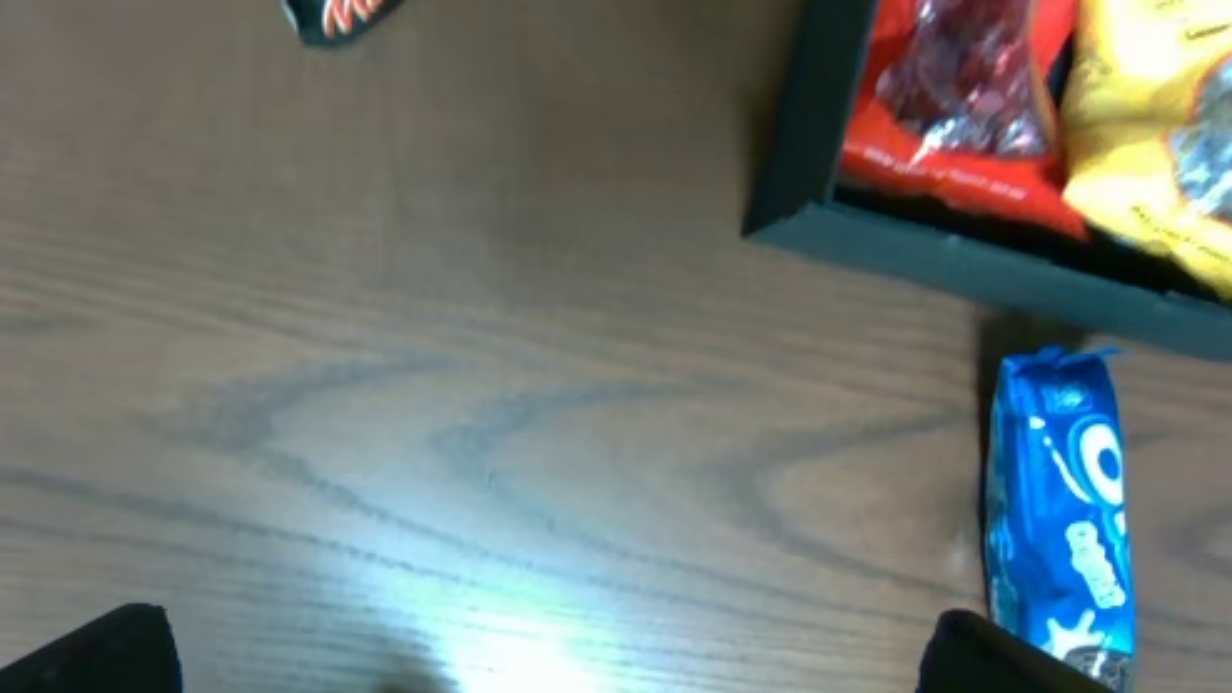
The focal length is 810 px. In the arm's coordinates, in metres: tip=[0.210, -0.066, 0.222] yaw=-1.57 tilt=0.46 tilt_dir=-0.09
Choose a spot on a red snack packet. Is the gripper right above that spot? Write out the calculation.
Red snack packet: pixel (953, 130)
Where the gripper would land: (513, 446)
Error right in the image ~ 0.155 m
Error up in the image ~ 0.119 m
Image right, in the arm's axes = (cos(yaw), sin(yaw)) = (cos(-1.57), sin(-1.57)) = (0.001, -1.000)
Image up, in the arm's axes = (-sin(yaw), cos(yaw)) = (1.000, 0.001)
Move = error right * image right + error up * image up = 0.155 * (0.001, -1.000) + 0.119 * (1.000, 0.001) = (0.119, -0.155) m
Target = tip + move = (0.210, -0.066) + (0.119, -0.155) = (0.329, -0.221) m
Distance to move = sqrt(0.119**2 + (-0.155)**2) = 0.195 m
Lined up (within 0.02 m)? 0.195 >= 0.02, so no
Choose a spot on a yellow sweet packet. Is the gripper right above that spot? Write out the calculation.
Yellow sweet packet: pixel (1198, 105)
Where the gripper would land: (513, 446)
Error right in the image ~ 0.236 m
Error up in the image ~ 0.127 m
Image right, in the arm's axes = (cos(yaw), sin(yaw)) = (cos(-1.57), sin(-1.57)) = (0.001, -1.000)
Image up, in the arm's axes = (-sin(yaw), cos(yaw)) = (1.000, 0.001)
Move = error right * image right + error up * image up = 0.236 * (0.001, -1.000) + 0.127 * (1.000, 0.001) = (0.127, -0.236) m
Target = tip + move = (0.210, -0.066) + (0.127, -0.236) = (0.337, -0.302) m
Distance to move = sqrt(0.127**2 + (-0.236)**2) = 0.268 m
Lined up (within 0.02 m)? 0.268 >= 0.02, so no
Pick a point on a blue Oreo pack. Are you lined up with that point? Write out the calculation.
Blue Oreo pack: pixel (1053, 472)
Where the gripper would land: (513, 446)
Error right in the image ~ 0.198 m
Error up in the image ~ -0.004 m
Image right, in the arm's axes = (cos(yaw), sin(yaw)) = (cos(-1.57), sin(-1.57)) = (0.001, -1.000)
Image up, in the arm's axes = (-sin(yaw), cos(yaw)) = (1.000, 0.001)
Move = error right * image right + error up * image up = 0.198 * (0.001, -1.000) + (-0.004) * (1.000, 0.001) = (-0.004, -0.198) m
Target = tip + move = (0.210, -0.066) + (-0.004, -0.198) = (0.206, -0.264) m
Distance to move = sqrt((-0.004)**2 + (-0.198)**2) = 0.198 m
Lined up (within 0.02 m)? 0.198 >= 0.02, so no
